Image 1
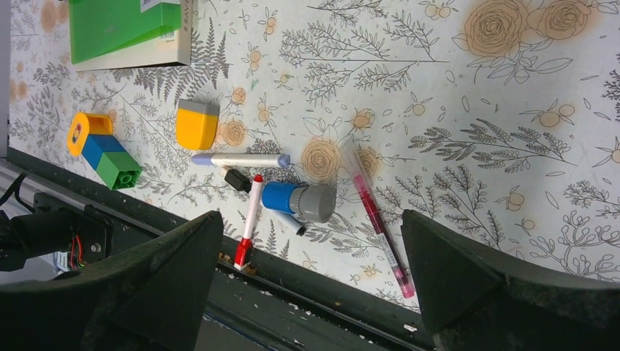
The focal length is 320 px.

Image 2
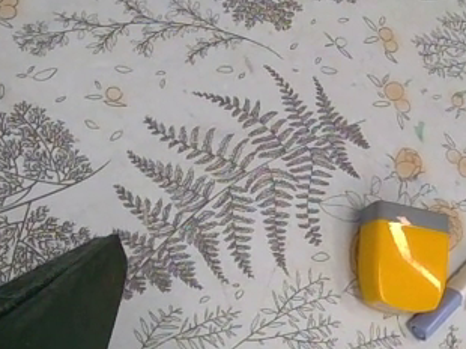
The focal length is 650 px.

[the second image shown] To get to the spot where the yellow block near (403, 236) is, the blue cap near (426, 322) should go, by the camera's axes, 0.013 meters to the left, 0.045 meters up and 0.009 meters back.
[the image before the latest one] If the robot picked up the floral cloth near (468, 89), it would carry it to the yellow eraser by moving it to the left in the frame.
